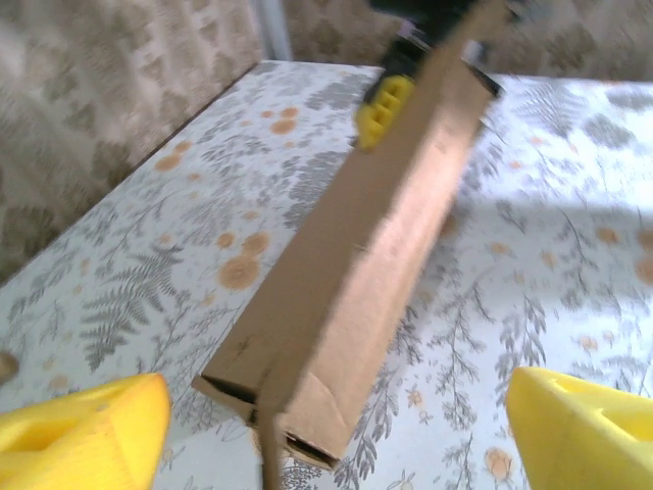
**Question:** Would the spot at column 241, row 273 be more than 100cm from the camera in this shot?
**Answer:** no

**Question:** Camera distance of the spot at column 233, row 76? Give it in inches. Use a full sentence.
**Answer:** Seen from the camera, the spot at column 233, row 76 lies at a depth of 29.7in.

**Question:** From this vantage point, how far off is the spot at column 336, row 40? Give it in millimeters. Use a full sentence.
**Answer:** From the lens, the spot at column 336, row 40 is about 763mm away.

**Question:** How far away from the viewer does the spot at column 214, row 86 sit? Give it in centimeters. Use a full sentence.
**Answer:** From the lens, the spot at column 214, row 86 is about 71.9cm away.

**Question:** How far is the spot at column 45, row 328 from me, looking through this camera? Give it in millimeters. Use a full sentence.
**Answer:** The spot at column 45, row 328 lies at roughly 413mm from the camera.

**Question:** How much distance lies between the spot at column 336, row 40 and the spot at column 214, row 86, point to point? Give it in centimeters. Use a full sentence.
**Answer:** Between the spot at column 336, row 40 and the spot at column 214, row 86, the distance is 25.0cm.

